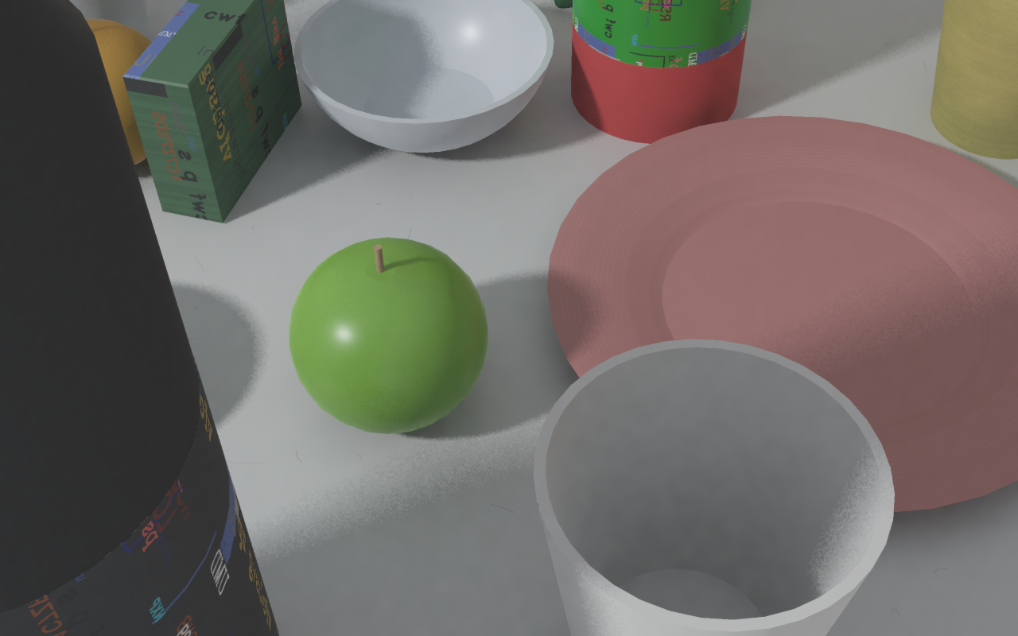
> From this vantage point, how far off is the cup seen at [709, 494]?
36.9 centimetres
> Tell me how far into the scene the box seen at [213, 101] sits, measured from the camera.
48.3 centimetres
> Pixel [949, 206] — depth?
49.6 centimetres
